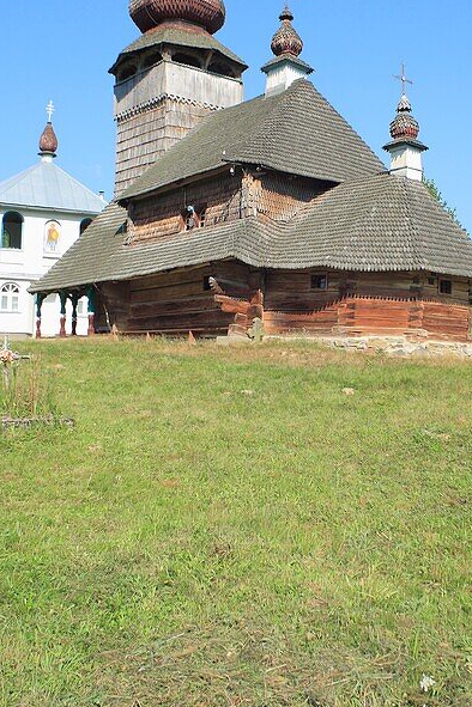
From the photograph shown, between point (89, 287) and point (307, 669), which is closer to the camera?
point (307, 669)

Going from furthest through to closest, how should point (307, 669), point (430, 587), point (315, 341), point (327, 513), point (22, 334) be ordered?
point (22, 334)
point (315, 341)
point (327, 513)
point (430, 587)
point (307, 669)

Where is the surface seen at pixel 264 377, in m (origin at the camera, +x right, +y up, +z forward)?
(0.56, -0.45, 15.51)

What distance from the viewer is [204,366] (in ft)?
55.9

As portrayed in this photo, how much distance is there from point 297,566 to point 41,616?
189cm

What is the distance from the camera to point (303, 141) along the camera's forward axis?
966 inches

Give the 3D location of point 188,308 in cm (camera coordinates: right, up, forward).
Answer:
(-141, 142, 2432)

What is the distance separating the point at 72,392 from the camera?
13717 millimetres

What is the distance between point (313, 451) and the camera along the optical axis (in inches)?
379

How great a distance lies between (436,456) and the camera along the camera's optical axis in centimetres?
937

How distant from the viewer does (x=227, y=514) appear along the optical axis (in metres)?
7.31

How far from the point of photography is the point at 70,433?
10483mm

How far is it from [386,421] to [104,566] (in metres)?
5.96

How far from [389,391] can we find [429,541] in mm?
7565

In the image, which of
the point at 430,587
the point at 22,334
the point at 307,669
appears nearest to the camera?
the point at 307,669

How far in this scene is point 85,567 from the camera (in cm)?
628

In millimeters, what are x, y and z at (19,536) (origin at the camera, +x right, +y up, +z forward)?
(-1776, -1504, 6921)

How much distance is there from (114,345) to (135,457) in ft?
44.7

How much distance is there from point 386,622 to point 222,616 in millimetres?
1089

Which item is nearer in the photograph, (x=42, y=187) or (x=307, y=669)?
(x=307, y=669)

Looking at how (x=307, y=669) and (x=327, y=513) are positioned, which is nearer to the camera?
(x=307, y=669)

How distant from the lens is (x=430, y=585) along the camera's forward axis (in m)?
5.87

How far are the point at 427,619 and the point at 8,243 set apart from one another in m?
42.6
